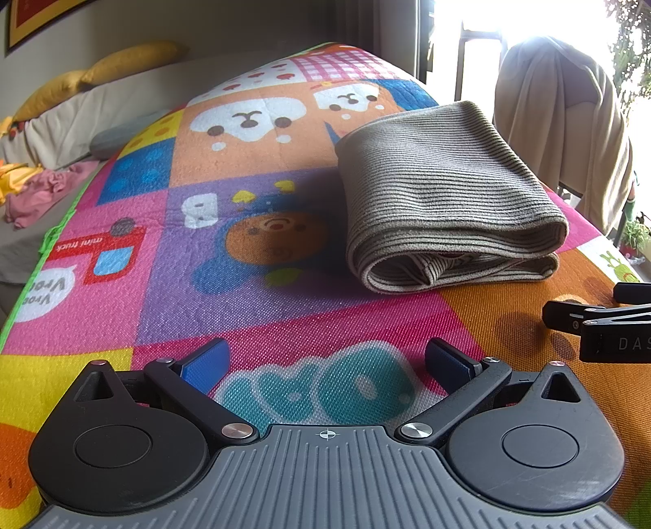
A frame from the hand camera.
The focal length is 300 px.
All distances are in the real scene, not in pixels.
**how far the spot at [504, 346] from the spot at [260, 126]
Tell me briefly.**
roughly 34.9cm

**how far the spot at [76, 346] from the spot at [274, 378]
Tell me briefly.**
roughly 13.9cm

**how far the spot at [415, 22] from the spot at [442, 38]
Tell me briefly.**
roughly 284.9cm

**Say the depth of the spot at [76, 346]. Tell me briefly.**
14.7cm or so.

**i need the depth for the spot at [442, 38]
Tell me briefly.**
235.1cm or so.

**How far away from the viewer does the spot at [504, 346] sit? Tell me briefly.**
About 15.4cm from the camera.

